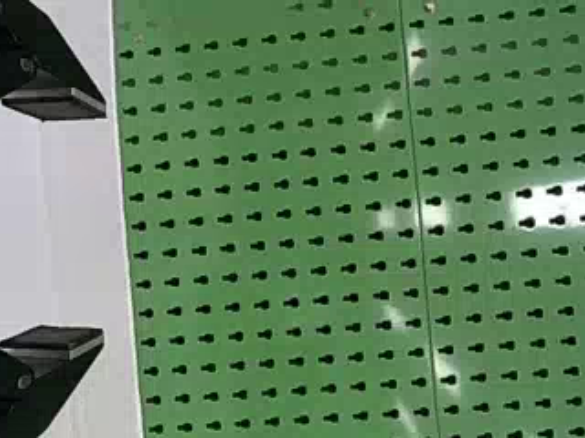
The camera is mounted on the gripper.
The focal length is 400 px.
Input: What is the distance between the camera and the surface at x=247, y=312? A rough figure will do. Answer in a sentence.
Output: The estimated depth of the surface at x=247, y=312 from the camera is 66 cm.
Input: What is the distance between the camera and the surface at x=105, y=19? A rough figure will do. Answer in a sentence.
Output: The estimated depth of the surface at x=105, y=19 from the camera is 65 cm.
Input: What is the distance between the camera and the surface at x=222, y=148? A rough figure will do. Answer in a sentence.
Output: The estimated depth of the surface at x=222, y=148 from the camera is 67 cm.
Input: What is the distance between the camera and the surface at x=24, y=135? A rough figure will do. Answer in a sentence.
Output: The estimated depth of the surface at x=24, y=135 from the camera is 44 cm.
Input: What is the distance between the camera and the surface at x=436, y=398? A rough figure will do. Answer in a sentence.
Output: The estimated depth of the surface at x=436, y=398 from the camera is 66 cm.
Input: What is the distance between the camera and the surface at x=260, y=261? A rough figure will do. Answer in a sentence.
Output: The estimated depth of the surface at x=260, y=261 from the camera is 66 cm.
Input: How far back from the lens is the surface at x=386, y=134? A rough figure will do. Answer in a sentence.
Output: The range from the camera to the surface at x=386, y=134 is 67 cm.
